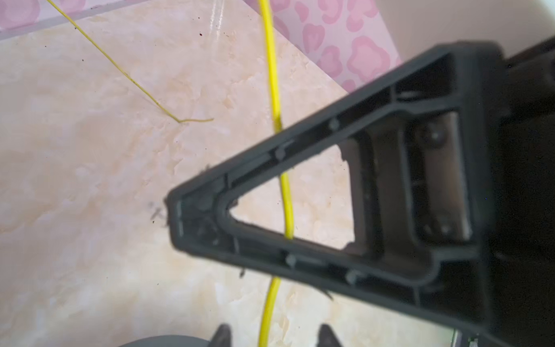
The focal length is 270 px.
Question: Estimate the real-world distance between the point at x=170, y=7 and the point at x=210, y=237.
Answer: 565 mm

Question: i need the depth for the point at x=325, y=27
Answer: 597 mm

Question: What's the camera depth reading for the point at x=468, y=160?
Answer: 64 mm

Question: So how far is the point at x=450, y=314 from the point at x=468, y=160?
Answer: 34 mm

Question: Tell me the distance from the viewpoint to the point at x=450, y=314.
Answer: 63 mm

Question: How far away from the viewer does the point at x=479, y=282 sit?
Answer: 63 mm

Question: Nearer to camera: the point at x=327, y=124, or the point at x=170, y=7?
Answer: the point at x=327, y=124

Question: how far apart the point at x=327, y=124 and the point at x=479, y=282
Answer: 50 mm

